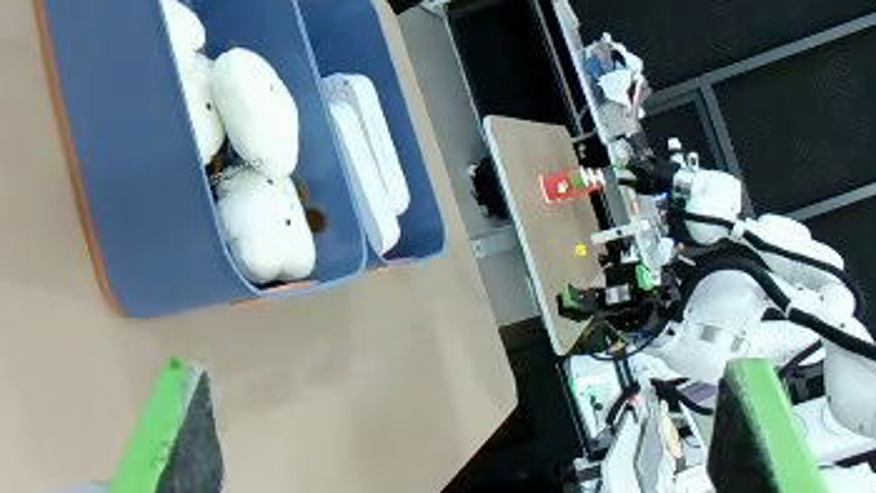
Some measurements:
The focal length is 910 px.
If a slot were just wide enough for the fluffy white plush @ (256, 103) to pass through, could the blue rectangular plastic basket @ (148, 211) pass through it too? no
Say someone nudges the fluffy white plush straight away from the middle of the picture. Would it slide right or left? left
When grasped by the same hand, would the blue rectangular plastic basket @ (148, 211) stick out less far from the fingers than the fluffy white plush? no
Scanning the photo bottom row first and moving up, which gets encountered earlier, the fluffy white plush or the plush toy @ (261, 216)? the plush toy
